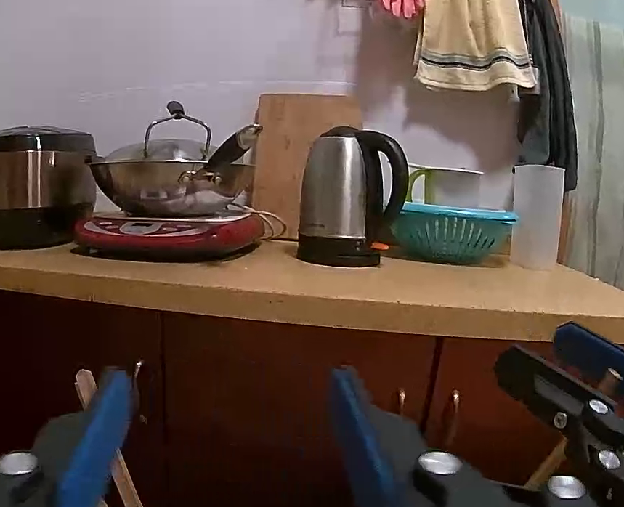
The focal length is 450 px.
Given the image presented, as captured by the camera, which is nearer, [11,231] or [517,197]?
[11,231]

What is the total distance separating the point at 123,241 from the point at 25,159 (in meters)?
0.28

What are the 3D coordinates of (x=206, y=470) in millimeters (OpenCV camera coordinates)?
(-147, 323, 597)

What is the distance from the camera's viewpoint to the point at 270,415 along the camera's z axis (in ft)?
1.89

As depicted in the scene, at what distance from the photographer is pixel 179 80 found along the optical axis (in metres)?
1.08

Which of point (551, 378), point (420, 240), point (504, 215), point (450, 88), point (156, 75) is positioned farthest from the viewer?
point (156, 75)

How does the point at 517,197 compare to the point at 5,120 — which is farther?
the point at 5,120

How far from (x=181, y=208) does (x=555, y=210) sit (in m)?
0.74

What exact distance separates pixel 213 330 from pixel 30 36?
1.20m

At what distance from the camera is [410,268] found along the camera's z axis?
0.77m

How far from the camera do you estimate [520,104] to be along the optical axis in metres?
1.02

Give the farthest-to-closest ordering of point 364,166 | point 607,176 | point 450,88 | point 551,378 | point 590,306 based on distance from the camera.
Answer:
1. point 607,176
2. point 450,88
3. point 364,166
4. point 590,306
5. point 551,378

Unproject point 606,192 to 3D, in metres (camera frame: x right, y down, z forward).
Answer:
(1.030, -0.211, 1.292)

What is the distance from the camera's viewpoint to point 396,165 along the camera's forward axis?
0.70m

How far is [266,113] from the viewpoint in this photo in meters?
1.05

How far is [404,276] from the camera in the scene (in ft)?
2.31

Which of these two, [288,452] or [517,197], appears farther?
[517,197]

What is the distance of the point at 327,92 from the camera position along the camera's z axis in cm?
106.5

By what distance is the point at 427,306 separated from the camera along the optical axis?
0.53m

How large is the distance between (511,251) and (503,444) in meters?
0.48

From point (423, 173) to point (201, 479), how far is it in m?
0.70

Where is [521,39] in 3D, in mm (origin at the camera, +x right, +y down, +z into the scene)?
(534, -512, 921)

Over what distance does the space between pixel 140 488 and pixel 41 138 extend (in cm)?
65.9
